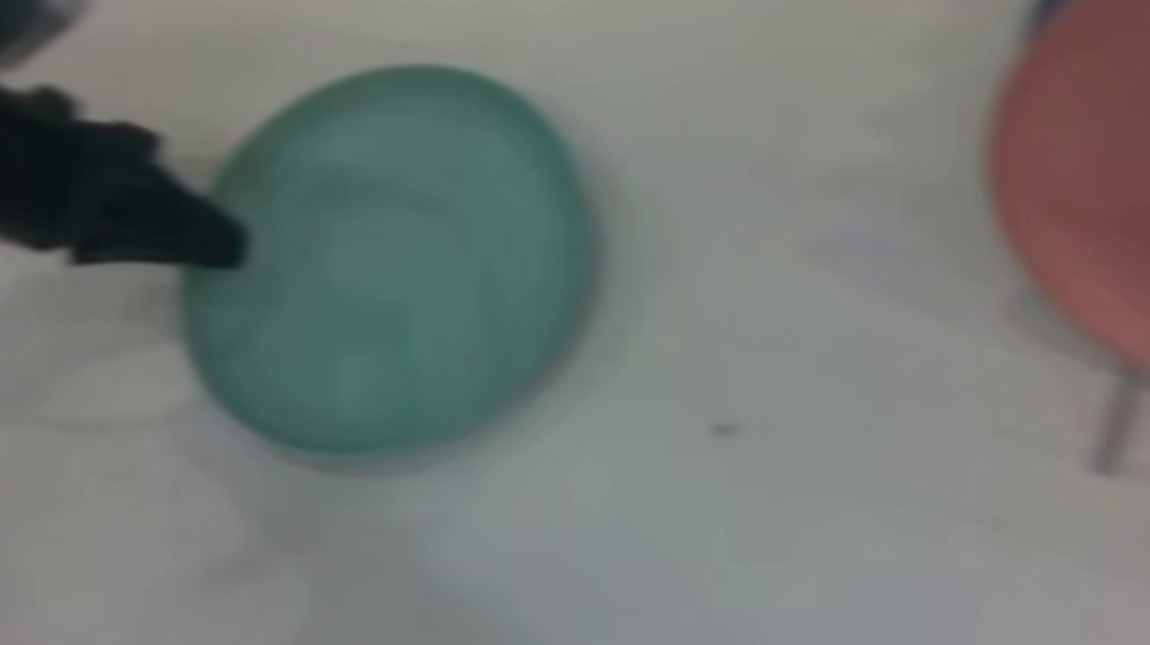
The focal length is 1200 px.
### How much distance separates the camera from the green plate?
55.7 cm.

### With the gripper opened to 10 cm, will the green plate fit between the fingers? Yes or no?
No.

